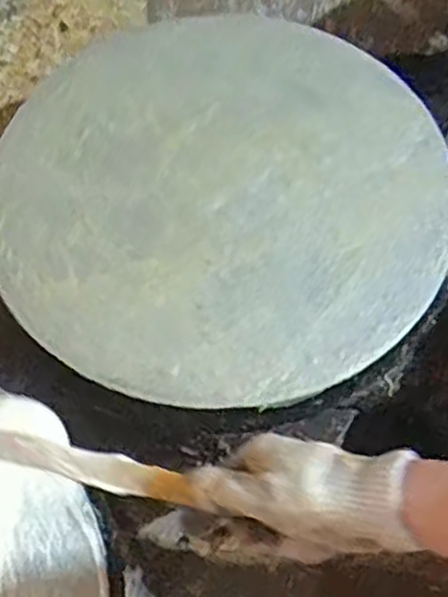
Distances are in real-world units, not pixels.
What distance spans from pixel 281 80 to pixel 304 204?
0.466ft

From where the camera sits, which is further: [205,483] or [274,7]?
[274,7]

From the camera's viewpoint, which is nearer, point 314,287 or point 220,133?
point 314,287

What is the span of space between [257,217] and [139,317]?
127 millimetres

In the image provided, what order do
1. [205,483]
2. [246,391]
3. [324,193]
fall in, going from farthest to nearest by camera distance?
[324,193]
[246,391]
[205,483]

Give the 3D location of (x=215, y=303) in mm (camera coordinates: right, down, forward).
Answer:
(-7, 5, 567)

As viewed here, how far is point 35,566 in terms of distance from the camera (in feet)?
1.52

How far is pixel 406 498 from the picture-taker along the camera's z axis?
42.7 centimetres

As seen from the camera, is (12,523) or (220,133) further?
(220,133)

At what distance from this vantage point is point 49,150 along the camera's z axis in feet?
2.12

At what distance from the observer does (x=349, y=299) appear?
57.1cm

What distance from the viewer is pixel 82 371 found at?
21.33 inches

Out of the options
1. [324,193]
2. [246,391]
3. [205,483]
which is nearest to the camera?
[205,483]

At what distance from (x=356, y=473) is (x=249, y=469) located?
0.231ft

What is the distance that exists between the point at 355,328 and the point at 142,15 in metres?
0.58

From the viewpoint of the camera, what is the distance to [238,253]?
0.59m

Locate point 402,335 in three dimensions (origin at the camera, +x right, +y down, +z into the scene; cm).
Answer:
(13.3, 2.9, 55.8)

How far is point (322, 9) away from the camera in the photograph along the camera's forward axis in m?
1.26

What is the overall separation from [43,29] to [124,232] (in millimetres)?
347

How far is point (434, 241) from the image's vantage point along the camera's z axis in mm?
608

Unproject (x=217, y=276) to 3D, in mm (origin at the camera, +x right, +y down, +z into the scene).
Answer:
(-6, -16, 578)

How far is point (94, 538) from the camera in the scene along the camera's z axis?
1.575 feet

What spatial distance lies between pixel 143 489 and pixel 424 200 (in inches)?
13.16
